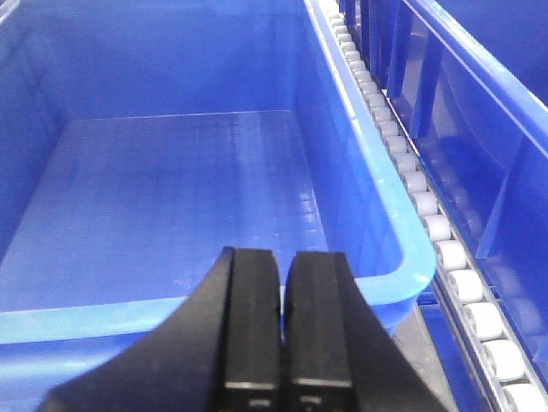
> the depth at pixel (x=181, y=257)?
0.419 meters
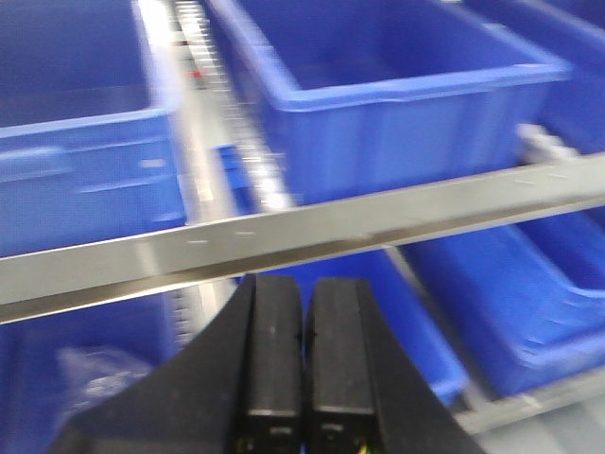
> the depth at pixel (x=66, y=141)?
0.434 meters
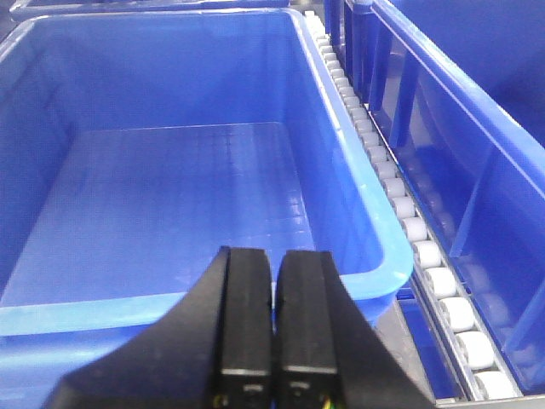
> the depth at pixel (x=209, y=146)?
0.558 meters
